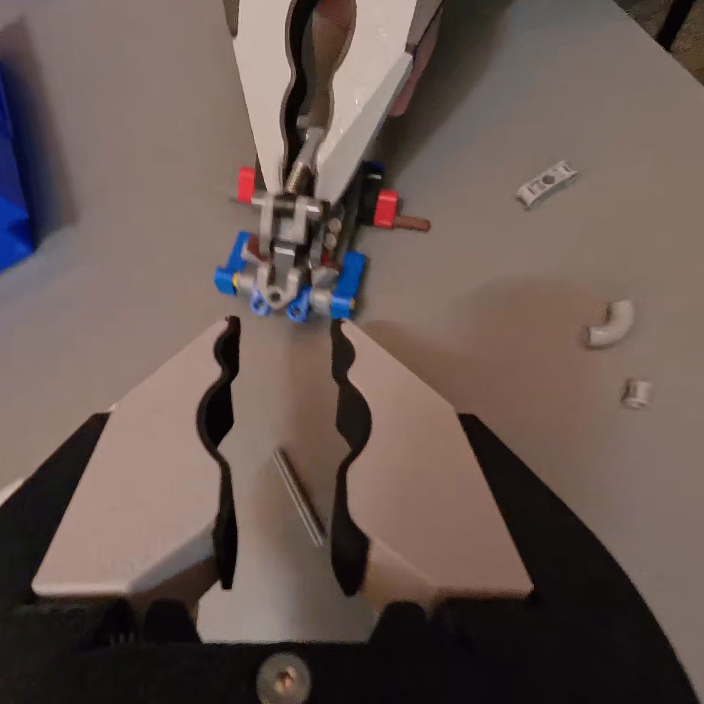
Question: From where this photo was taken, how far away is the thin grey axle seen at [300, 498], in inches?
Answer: 6.8 inches

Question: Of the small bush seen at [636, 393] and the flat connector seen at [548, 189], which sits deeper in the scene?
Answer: The flat connector

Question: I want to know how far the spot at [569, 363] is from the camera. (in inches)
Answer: 7.2 inches

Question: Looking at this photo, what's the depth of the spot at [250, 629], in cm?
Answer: 16.2 centimetres

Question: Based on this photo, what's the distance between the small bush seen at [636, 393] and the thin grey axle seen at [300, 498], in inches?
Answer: 4.9 inches

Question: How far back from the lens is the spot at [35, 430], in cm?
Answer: 20.0 centimetres

